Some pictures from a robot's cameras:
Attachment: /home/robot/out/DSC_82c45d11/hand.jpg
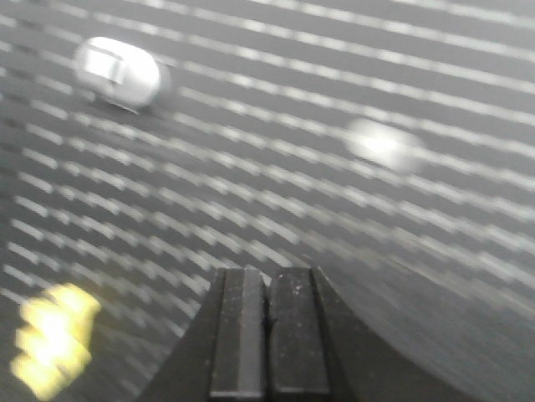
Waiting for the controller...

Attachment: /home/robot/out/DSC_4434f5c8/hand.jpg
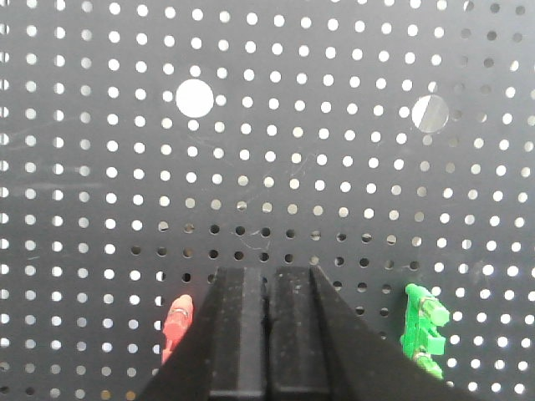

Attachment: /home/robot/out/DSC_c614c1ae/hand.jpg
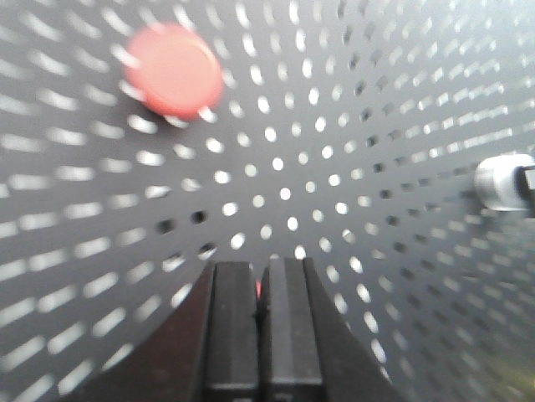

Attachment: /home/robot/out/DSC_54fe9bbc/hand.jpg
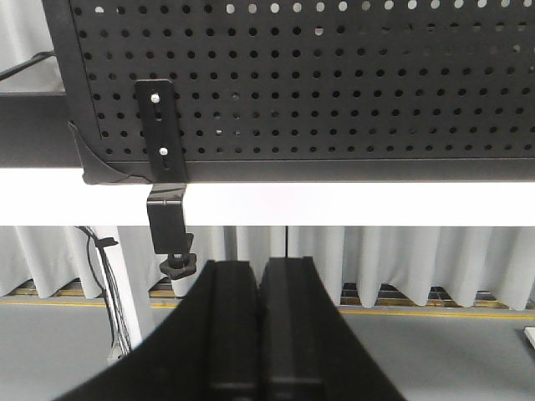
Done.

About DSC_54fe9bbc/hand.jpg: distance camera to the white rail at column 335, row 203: 0.358 m
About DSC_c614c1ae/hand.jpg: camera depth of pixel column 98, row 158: 0.180 m
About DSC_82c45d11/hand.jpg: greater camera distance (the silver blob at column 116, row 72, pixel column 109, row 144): pixel column 109, row 144
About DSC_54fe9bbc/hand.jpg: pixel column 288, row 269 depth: 0.106 m
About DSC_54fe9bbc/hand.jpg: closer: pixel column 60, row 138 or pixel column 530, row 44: pixel column 530, row 44
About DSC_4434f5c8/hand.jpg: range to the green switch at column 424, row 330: 0.241 m
